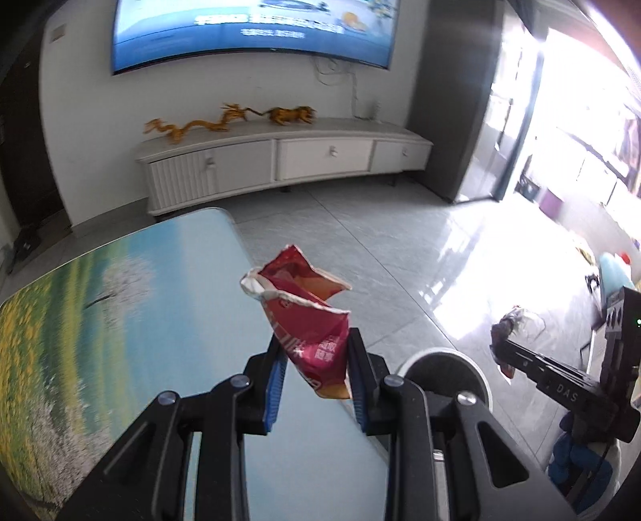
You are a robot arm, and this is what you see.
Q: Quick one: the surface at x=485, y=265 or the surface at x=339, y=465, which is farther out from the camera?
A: The surface at x=485, y=265.
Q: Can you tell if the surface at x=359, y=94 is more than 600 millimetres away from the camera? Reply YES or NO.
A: YES.
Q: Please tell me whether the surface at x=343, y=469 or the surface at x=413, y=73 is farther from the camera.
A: The surface at x=413, y=73.
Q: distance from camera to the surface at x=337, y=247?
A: About 1085 millimetres.
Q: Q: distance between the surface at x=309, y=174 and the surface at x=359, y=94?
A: About 712 millimetres.
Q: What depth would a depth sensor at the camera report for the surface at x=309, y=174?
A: About 1250 millimetres.
